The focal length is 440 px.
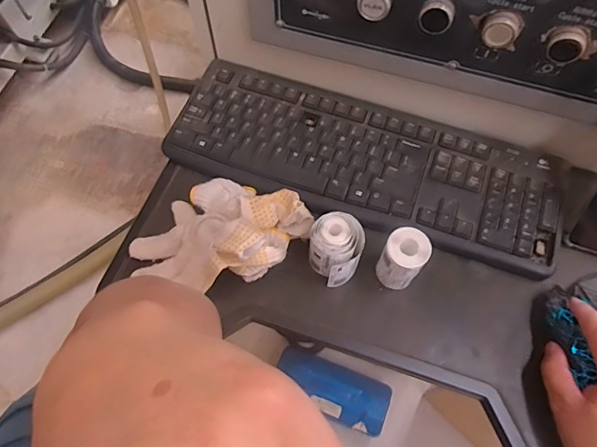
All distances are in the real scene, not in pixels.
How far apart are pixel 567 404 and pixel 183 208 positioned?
15.59 inches

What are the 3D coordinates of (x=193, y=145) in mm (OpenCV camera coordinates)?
(-120, -90, 509)

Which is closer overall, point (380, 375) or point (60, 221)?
point (380, 375)

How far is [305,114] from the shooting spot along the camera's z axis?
1.726 feet

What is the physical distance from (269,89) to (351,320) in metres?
0.292

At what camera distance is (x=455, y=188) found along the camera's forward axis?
0.485 m

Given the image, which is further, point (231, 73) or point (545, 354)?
point (231, 73)

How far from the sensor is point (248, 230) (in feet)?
1.316

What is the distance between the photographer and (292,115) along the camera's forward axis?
0.524 meters

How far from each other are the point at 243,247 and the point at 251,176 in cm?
12.5

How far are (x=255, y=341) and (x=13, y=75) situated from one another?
5.030 feet

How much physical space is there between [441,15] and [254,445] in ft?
1.265

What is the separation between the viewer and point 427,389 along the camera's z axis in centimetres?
143.3

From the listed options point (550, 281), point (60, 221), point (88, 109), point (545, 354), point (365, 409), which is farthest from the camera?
point (88, 109)

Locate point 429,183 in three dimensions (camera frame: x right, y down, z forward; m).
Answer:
(0.143, -0.044, 0.487)

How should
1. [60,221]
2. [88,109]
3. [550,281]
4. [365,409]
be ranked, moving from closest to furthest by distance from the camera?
[550,281] → [365,409] → [60,221] → [88,109]

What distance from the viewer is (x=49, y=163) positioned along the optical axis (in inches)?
71.46

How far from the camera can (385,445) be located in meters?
1.383

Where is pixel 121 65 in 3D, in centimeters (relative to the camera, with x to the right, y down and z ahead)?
(-80.0, -71.6, 200.8)

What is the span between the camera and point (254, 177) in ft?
1.623

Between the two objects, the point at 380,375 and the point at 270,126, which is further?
the point at 380,375

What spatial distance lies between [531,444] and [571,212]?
236mm

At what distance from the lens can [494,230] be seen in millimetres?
462
